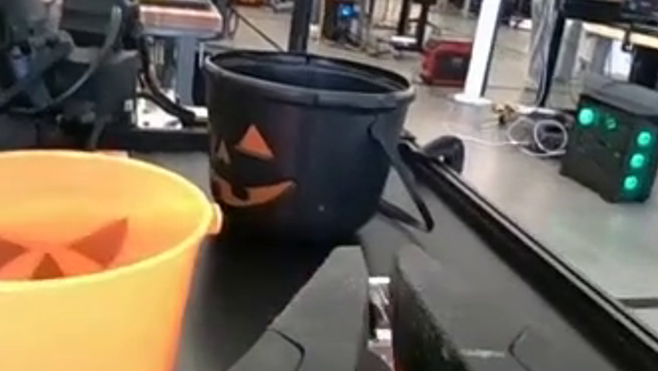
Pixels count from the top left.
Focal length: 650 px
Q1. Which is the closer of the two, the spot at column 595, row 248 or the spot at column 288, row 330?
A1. The spot at column 288, row 330 is closer.

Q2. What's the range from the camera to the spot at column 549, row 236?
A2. I'd estimate 280 cm.

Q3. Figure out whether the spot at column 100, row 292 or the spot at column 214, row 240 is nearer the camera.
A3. The closer one is the spot at column 100, row 292.

